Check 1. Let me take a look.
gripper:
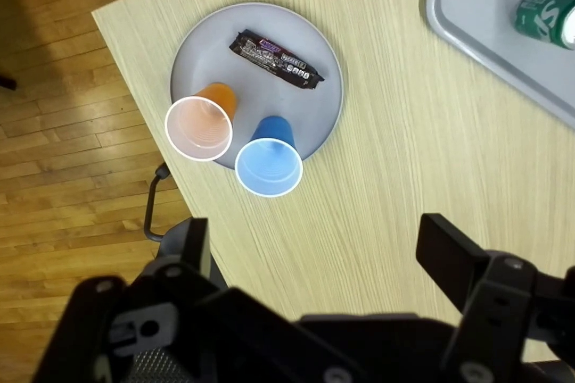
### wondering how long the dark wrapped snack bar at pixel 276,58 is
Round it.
about 0.13 meters

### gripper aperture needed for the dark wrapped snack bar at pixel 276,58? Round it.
about 0.04 meters

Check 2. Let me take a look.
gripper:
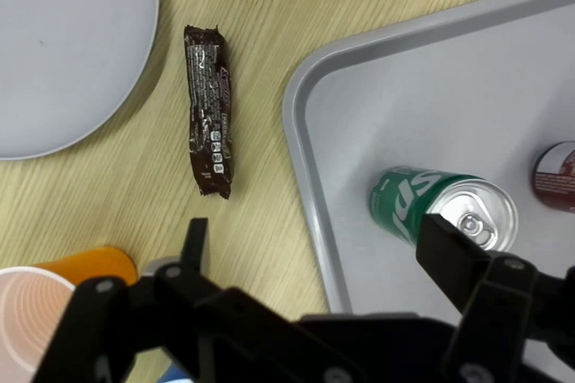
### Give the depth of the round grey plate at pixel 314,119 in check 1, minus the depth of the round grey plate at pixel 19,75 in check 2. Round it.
0.27 meters

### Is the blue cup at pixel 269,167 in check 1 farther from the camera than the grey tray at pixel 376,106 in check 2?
yes

